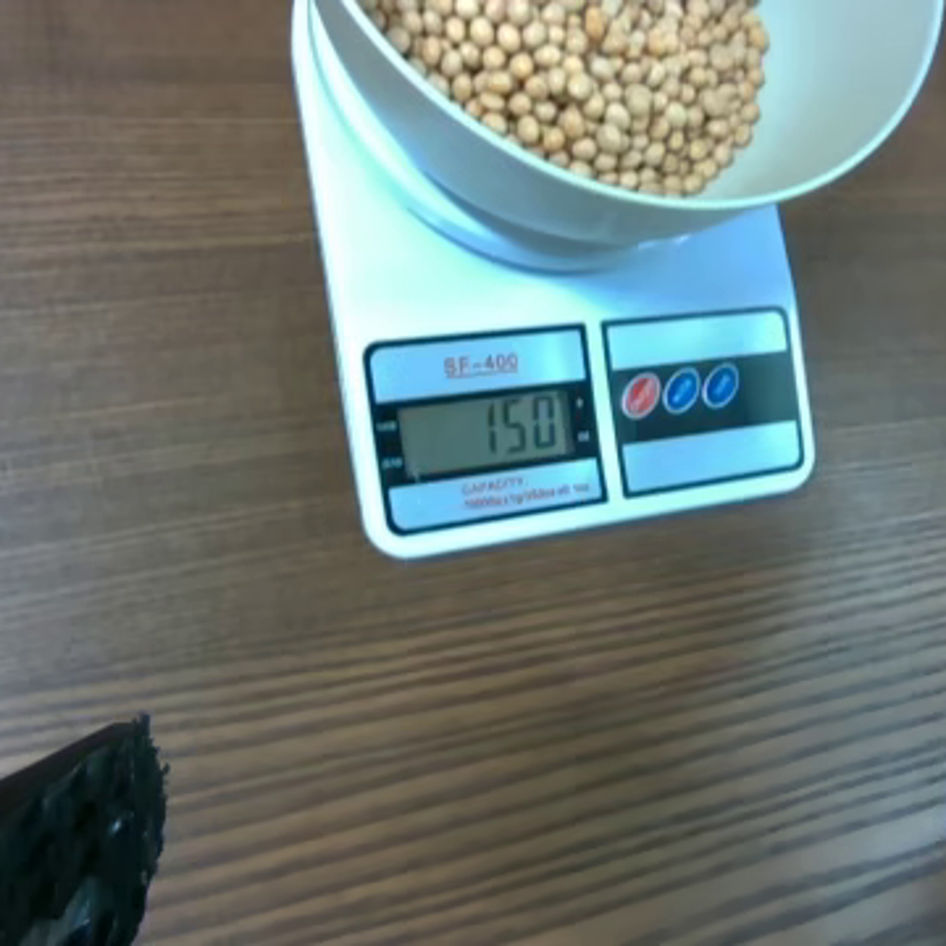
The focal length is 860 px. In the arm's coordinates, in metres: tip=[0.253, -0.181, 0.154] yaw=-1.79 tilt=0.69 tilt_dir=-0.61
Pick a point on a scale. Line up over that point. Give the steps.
Scale: pixel (579, 392)
Where the gripper would land: (403, 679)
Gap right in the image ≈ 0.048 m
Gap up in the image ≈ 0.088 m
Image right, in the arm's axes = (cos(yaw), sin(yaw)) = (cos(-1.79), sin(-1.79)) = (-0.217, -0.976)
Image up, in the arm's axes = (-sin(yaw), cos(yaw)) = (0.976, -0.217)
Move = gap right * image right + gap up * image up = 0.048 * (-0.217, -0.976) + 0.088 * (0.976, -0.217) = (0.075, -0.066) m
New position = tip + move = (0.253, -0.181) + (0.075, -0.066) = (0.328, -0.247) m
Distance to move = sqrt(0.075^2 + (-0.066)^2) = 0.100 m
Lined up to begin with (within 0.02 m)? 0.100 >= 0.02, so no
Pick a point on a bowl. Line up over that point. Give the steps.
Bowl: pixel (847, 64)
Where the gripper would land: (403, 679)
Gap right in the image ≈ 0.107 m
Gap up in the image ≈ 0.172 m
Image right, in the arm's axes = (cos(yaw), sin(yaw)) = (cos(-1.79), sin(-1.79)) = (-0.217, -0.976)
Image up, in the arm's axes = (-sin(yaw), cos(yaw)) = (0.976, -0.217)
Move = gap right * image right + gap up * image up = 0.107 * (-0.217, -0.976) + 0.172 * (0.976, -0.217) = (0.145, -0.142) m
New position = tip + move = (0.253, -0.181) + (0.145, -0.142) = (0.398, -0.323) m
Distance to move = sqrt(0.145^2 + (-0.142)^2) = 0.203 m
Lined up to begin with (within 0.02 m)? 0.203 >= 0.02, so no
